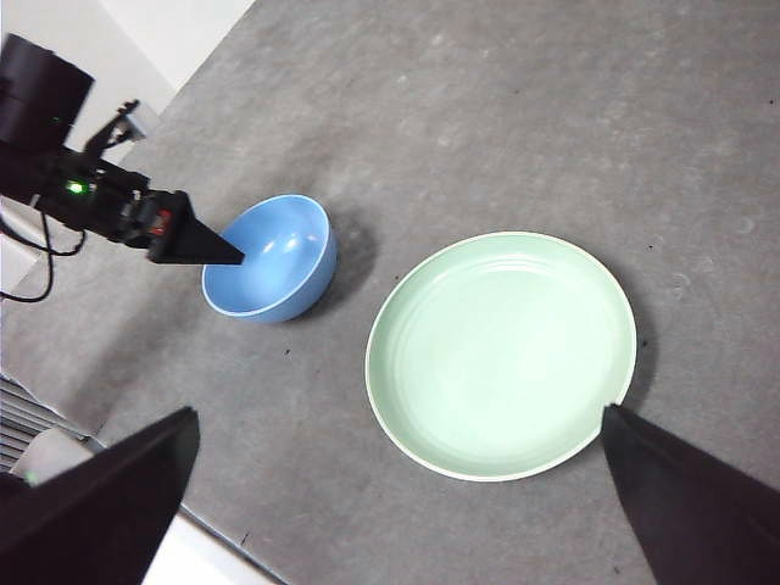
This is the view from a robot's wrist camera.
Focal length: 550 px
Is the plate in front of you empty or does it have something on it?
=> It is empty.
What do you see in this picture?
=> A round pale green plate and a blue bowl are on a grey surface, with another black robot gripper reaching to the bowl and dark gripper fingers at the lower edges.
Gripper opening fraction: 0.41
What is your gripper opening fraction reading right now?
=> It reads 0.41.
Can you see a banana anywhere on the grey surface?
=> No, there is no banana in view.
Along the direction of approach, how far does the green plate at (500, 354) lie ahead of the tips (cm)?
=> Roughly 26.6 centimeters.
